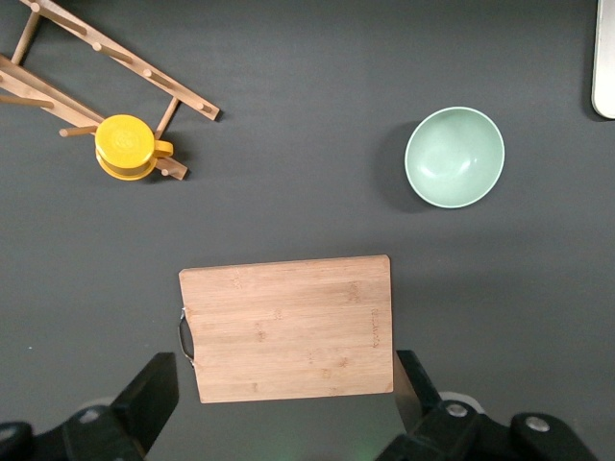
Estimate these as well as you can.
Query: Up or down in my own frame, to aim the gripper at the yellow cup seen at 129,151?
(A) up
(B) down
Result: (A) up
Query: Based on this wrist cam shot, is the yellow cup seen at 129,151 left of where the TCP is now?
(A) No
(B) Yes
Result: (B) Yes
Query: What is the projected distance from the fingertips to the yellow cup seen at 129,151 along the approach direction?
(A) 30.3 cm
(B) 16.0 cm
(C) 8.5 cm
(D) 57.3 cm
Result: (A) 30.3 cm
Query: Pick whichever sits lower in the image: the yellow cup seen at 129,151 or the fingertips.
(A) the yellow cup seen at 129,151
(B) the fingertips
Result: (B) the fingertips
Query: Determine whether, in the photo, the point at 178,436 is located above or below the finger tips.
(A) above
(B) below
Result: (B) below
